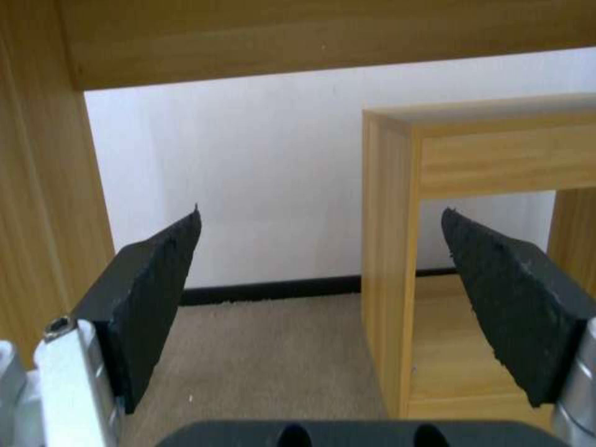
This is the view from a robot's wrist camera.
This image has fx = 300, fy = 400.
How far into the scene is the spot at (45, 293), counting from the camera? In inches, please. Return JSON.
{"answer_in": 21.8}
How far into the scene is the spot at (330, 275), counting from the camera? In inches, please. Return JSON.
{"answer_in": 37.4}
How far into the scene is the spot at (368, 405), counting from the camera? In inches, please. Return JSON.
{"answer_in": 25.5}
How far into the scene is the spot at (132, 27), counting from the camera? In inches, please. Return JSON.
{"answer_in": 22.3}
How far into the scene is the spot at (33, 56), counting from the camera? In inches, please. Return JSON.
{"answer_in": 20.3}
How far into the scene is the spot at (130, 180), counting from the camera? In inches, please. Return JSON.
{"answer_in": 35.3}
